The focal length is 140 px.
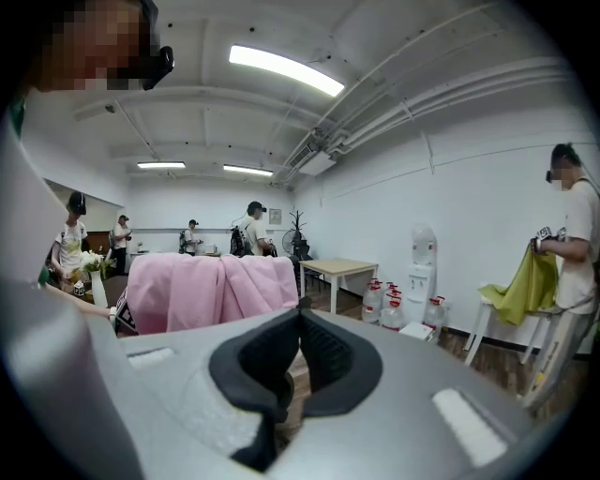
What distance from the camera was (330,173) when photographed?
3483 millimetres

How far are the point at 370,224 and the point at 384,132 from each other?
175.2 centimetres

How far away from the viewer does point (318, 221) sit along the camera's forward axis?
3997 mm

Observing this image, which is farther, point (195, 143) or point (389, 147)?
point (195, 143)

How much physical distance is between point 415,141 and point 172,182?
6328 mm

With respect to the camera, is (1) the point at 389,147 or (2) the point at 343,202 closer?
(1) the point at 389,147

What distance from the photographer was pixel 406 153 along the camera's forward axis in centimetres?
172.0

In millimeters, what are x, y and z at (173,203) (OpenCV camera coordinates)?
(-4121, -1111, 3621)

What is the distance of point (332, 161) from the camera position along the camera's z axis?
2956mm

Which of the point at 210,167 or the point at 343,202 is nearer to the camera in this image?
the point at 343,202

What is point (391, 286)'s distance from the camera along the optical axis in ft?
5.940

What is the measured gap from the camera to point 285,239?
508.8 centimetres

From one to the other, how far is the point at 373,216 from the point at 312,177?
2607 millimetres

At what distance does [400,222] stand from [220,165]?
4852mm

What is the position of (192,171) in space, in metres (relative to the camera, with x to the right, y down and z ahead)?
(-3.440, -2.135, 3.610)

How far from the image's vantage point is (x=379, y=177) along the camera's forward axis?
2.226 metres

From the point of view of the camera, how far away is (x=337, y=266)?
7.148ft
